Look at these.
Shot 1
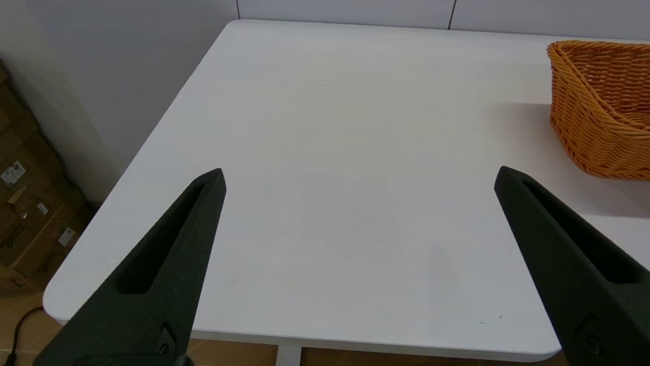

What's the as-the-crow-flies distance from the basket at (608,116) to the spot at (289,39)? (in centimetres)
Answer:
49.1 centimeters
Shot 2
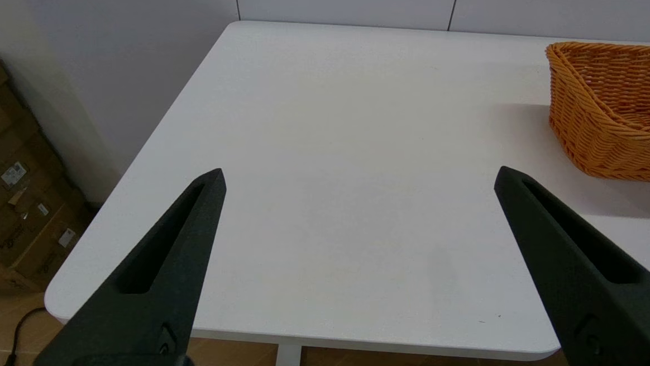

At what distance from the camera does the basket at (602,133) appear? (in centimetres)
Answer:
35.3 centimeters
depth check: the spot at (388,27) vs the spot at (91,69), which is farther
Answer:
The spot at (91,69)
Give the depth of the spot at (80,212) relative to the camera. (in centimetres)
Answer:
123.2 centimeters
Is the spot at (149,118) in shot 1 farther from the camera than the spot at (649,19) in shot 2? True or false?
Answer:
True
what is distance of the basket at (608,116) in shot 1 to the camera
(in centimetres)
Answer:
34.4 centimeters
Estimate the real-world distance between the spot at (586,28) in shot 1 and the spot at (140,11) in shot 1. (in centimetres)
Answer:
87.0 centimeters
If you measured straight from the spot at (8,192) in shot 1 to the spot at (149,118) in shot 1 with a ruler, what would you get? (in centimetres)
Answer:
43.3 centimeters
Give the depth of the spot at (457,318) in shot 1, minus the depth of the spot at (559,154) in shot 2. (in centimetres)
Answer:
-15.3 centimeters
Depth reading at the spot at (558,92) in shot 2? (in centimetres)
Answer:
44.1 centimeters
